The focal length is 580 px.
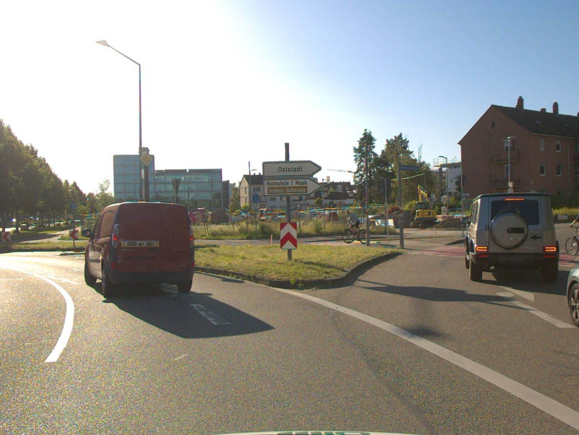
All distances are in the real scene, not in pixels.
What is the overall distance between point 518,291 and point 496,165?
61.6 metres

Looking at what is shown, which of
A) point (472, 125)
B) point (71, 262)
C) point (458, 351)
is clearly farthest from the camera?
point (472, 125)

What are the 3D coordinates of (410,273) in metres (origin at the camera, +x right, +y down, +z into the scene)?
(3.07, 1.34, 14.77)

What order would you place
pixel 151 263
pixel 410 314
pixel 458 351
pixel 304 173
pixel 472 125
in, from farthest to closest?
pixel 472 125 > pixel 304 173 > pixel 151 263 > pixel 410 314 > pixel 458 351

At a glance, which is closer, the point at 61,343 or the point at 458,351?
the point at 458,351

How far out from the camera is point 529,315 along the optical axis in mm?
8615

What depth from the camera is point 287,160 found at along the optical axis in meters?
19.5

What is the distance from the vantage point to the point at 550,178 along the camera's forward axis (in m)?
68.0

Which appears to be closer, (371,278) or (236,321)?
(236,321)

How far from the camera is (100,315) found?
8892 millimetres

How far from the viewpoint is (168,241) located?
11.0m

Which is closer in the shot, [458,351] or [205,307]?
[458,351]

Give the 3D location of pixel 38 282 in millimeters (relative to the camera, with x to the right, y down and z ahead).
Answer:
(-5863, 1445, 13698)

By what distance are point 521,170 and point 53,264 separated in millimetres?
58339

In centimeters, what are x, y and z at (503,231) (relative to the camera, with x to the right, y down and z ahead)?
(462, 29, 1260)

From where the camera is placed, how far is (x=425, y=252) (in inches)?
847

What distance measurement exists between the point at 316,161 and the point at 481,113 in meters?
58.2

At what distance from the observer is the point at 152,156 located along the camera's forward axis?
902 inches

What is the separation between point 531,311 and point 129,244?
694 cm

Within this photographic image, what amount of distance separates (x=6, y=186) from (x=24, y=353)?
167ft

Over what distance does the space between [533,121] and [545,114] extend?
6.04 meters

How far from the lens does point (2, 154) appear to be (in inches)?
2050

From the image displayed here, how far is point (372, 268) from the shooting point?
1599 cm
